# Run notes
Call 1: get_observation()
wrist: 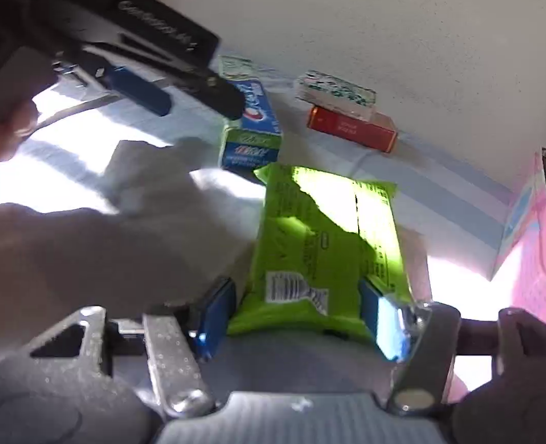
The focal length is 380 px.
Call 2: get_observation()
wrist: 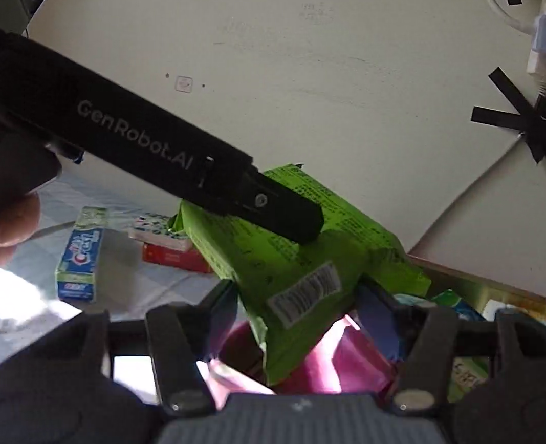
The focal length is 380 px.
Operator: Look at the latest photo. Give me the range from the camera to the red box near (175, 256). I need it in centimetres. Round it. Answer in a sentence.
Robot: The depth is 45 cm.
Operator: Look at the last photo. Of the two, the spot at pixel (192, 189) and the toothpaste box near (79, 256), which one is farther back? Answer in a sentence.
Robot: The toothpaste box near (79, 256) is deeper.
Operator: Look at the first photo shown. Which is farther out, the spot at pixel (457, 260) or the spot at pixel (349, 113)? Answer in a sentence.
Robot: The spot at pixel (349, 113), it's more distant.
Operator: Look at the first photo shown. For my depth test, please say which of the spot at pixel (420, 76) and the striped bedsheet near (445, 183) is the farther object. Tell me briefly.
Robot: Looks like the spot at pixel (420, 76).
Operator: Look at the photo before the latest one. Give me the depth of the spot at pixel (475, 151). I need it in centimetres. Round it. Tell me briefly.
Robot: 42 cm or so.
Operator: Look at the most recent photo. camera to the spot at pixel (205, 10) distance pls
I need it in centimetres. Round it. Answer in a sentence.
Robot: The spot at pixel (205, 10) sits about 52 cm away.
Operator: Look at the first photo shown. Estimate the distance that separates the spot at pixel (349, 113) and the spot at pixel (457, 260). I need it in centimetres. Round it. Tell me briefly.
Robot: Around 16 cm, point to point.
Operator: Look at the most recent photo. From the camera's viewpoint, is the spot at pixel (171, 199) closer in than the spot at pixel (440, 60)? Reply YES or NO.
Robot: NO
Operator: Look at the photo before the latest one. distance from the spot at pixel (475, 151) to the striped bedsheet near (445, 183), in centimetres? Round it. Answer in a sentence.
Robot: I'd say 13 cm.
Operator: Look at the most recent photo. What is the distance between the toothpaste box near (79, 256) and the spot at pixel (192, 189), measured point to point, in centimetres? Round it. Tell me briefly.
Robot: 32 cm
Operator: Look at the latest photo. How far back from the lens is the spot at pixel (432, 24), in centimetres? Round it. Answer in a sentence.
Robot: It's about 40 cm away.
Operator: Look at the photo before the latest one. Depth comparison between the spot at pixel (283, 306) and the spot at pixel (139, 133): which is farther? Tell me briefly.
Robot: Probably the spot at pixel (139, 133).
